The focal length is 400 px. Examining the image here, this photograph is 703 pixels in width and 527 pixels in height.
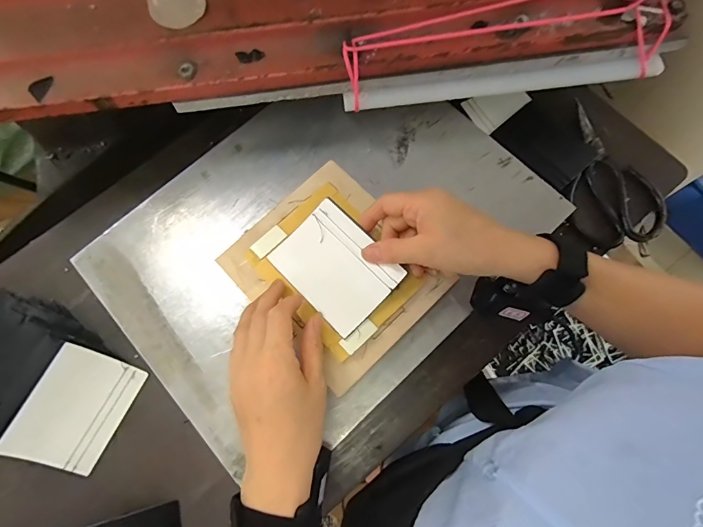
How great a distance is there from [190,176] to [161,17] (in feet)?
0.493

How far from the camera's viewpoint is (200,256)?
413mm

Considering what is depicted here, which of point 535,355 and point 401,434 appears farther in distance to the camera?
point 535,355

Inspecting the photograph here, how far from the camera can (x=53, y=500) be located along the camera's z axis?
15.22 inches

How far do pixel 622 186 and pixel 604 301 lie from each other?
8.05 inches

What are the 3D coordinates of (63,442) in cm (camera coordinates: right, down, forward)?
(-27.2, 17.0, 37.4)

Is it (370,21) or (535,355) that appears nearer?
(370,21)

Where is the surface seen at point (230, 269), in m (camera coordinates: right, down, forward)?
(-0.119, 0.006, 0.393)

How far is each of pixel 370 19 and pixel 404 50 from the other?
40 millimetres

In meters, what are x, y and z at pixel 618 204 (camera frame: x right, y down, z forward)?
(0.293, -0.065, 0.452)

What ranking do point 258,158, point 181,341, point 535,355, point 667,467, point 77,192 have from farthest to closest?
1. point 535,355
2. point 77,192
3. point 258,158
4. point 181,341
5. point 667,467

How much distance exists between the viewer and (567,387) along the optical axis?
449 mm

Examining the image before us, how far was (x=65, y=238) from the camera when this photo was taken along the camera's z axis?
45.4 cm

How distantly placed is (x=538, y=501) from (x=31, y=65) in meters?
0.527

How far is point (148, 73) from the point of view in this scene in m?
0.360

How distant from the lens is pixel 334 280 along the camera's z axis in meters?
0.375

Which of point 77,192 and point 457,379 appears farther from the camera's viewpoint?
point 77,192

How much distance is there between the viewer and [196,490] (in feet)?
1.275

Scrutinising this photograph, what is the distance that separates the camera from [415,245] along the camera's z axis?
330 mm

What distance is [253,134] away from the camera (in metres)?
0.457

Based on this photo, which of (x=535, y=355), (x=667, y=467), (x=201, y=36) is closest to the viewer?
(x=667, y=467)

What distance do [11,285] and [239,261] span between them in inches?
10.81

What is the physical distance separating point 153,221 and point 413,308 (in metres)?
0.288
